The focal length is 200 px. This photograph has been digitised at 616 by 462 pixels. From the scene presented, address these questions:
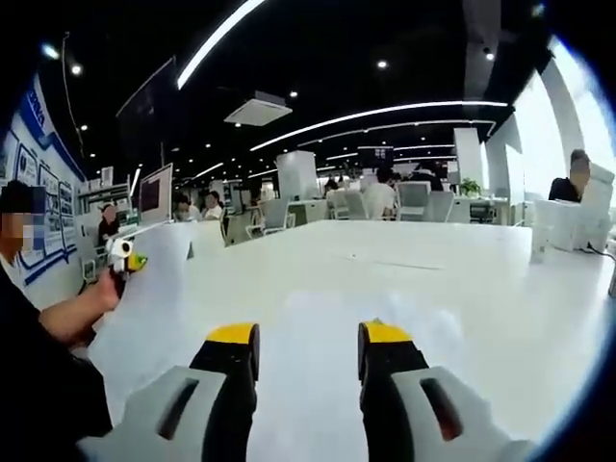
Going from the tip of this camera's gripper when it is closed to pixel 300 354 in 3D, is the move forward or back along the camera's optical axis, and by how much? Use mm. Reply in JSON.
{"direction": "forward", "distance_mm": 74}

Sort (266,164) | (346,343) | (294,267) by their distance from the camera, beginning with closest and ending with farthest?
(346,343) < (294,267) < (266,164)

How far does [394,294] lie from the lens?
1.022 ft

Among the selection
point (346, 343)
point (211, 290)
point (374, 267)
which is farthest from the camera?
point (374, 267)

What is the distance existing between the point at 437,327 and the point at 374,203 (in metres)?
2.143

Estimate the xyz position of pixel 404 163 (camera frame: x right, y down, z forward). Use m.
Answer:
(3.066, -2.241, 5.668)

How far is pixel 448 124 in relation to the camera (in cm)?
412.6

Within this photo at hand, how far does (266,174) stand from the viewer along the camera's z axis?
5562mm

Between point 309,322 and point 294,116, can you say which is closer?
point 309,322

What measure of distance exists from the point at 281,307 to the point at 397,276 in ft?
0.771

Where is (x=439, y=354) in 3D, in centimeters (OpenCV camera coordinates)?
(14.3, 13.3, 15.7)

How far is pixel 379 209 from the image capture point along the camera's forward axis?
2.197m

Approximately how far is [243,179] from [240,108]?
9.094 feet

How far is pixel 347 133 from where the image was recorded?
5.235 m

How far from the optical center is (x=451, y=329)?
0.621ft

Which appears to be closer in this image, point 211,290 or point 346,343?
point 346,343

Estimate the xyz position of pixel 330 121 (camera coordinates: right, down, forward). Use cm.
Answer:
(50.7, -255.8, 412.4)

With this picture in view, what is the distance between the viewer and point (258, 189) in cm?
537.2

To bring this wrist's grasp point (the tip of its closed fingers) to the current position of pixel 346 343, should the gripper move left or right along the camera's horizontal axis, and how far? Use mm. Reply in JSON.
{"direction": "right", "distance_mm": 34}

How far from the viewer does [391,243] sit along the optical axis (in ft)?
2.003

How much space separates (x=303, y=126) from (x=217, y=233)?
365.7 centimetres

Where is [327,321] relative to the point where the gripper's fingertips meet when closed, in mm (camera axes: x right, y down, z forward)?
(16, 68, 135)

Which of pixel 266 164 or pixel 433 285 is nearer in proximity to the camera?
pixel 433 285

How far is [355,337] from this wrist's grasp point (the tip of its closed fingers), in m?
0.129

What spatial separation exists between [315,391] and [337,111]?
4753 mm

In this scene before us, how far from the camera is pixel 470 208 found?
227.4 centimetres

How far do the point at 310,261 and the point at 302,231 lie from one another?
0.446 metres
